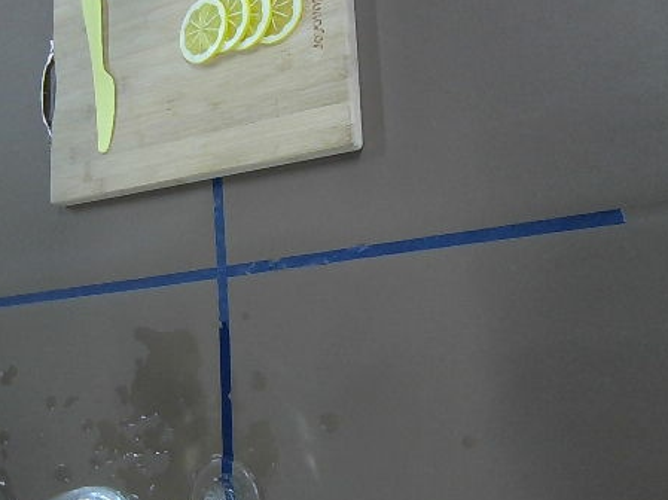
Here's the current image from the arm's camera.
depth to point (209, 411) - 58 cm.
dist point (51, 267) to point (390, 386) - 37 cm.
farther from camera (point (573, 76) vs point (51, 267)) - Point (51, 267).
